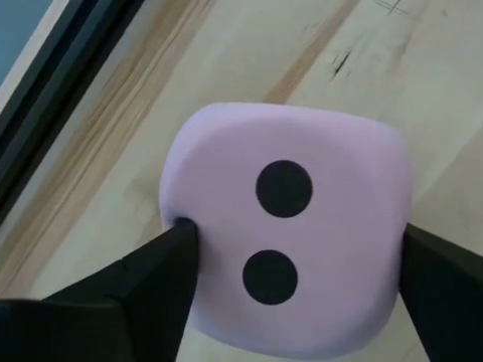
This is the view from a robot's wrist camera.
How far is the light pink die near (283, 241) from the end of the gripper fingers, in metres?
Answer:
0.018
